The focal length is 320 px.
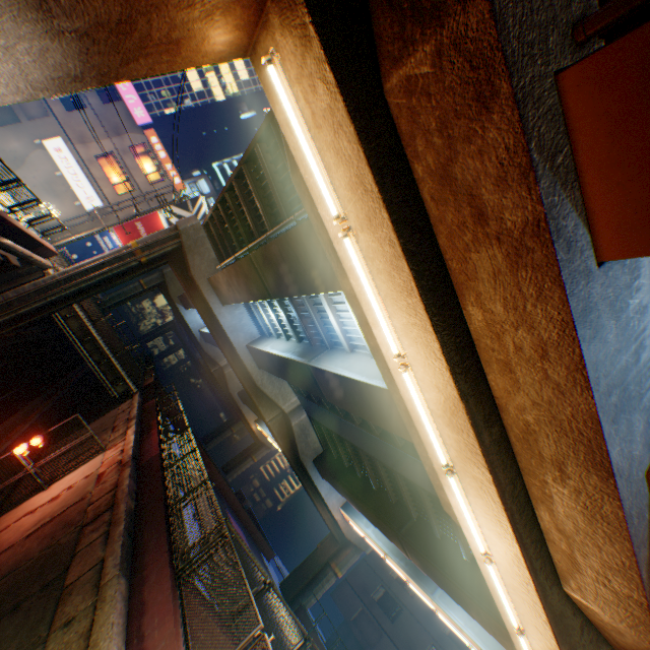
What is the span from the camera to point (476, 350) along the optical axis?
502cm

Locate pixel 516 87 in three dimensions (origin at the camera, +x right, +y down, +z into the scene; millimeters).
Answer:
(1782, -2208, 3025)

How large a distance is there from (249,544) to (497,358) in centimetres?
3041

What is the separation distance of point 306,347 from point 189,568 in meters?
11.3

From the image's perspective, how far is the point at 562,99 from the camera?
3.40 m

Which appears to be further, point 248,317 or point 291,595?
point 291,595

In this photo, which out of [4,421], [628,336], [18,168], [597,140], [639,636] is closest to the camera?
[597,140]

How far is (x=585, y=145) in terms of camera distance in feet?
11.3

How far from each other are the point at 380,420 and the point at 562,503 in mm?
6636

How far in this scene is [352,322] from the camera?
42.3ft

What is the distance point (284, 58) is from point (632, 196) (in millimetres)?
4330

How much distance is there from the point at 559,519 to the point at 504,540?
1110 millimetres

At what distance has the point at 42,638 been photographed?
6.35 m

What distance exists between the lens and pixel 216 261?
22.9 metres

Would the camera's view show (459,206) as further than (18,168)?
No

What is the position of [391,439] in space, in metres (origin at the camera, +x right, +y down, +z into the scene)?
(3.27, 5.62, 15.99)

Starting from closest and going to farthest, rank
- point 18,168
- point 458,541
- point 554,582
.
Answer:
point 554,582 < point 458,541 < point 18,168

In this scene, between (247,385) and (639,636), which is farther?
(247,385)

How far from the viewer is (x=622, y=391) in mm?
4281

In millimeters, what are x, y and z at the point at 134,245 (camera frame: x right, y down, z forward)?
(-12268, -5136, 20938)

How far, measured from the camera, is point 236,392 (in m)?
49.8

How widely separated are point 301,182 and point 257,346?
16.7 metres

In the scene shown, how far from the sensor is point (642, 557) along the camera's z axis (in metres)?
4.77
